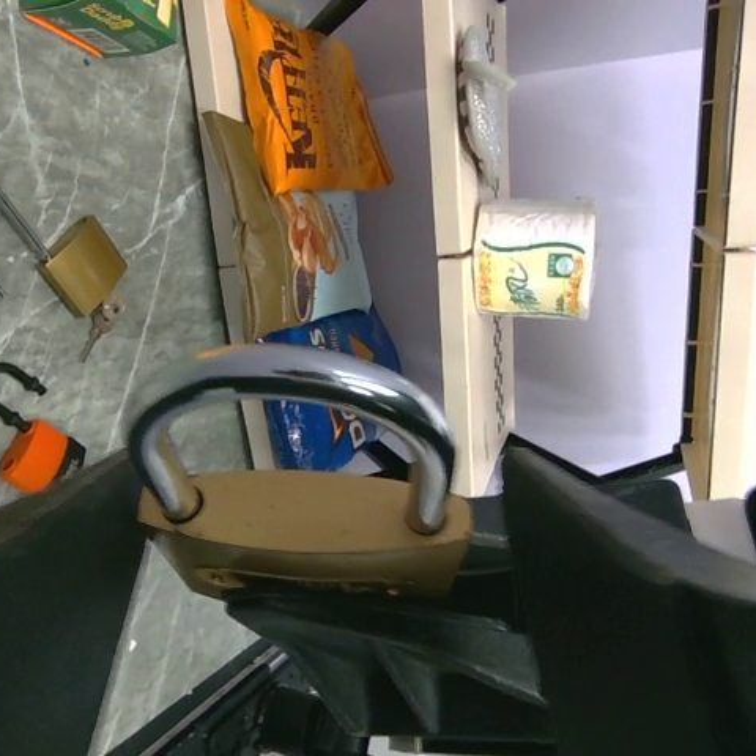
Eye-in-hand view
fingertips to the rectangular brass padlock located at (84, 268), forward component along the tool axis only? 23.8 cm forward.
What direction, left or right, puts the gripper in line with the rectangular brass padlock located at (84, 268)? The rectangular brass padlock located at (84, 268)? left.
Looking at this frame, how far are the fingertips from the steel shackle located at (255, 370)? Close to 6.5 cm.
